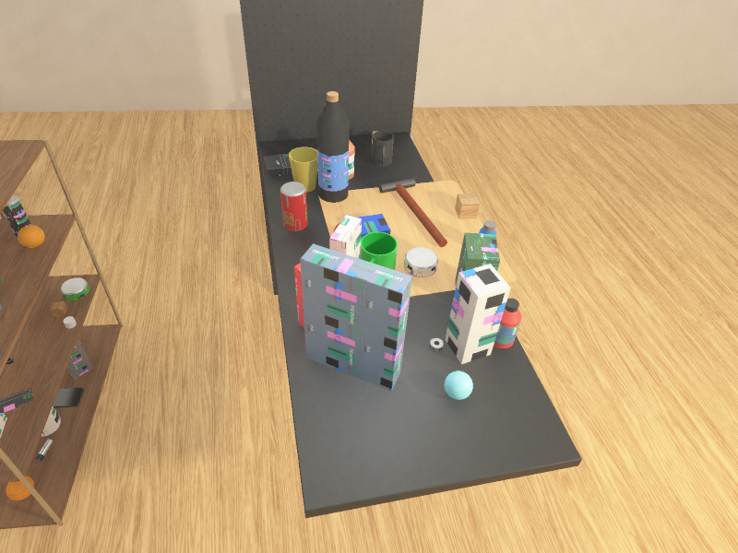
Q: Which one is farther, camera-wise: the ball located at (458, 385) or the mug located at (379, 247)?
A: Between the ball located at (458, 385) and the mug located at (379, 247), the greater distance from the camera belongs to the mug.
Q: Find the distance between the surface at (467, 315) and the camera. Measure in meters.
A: The camera sees the surface at (467, 315) at a depth of 1.08 m.
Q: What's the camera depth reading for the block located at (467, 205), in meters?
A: Seen from the camera, the block located at (467, 205) lies at a depth of 1.51 m.
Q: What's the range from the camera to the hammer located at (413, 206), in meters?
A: The camera sees the hammer located at (413, 206) at a depth of 1.54 m.
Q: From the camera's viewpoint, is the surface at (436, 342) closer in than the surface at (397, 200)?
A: Yep.
